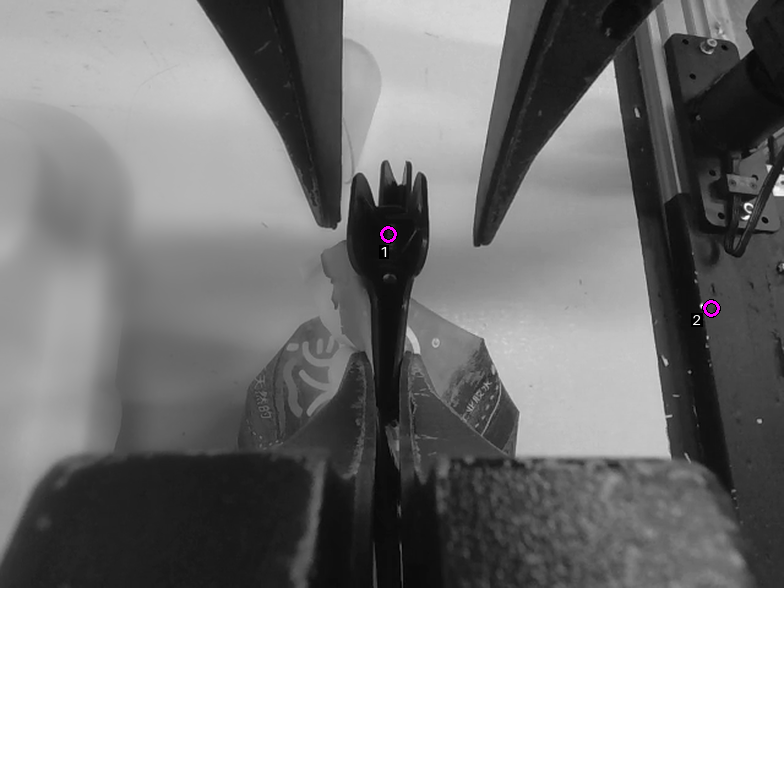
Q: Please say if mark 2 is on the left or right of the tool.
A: right
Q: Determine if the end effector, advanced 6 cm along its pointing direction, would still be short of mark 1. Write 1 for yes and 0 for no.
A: 0
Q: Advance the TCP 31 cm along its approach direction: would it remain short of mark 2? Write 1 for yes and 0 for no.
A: 0
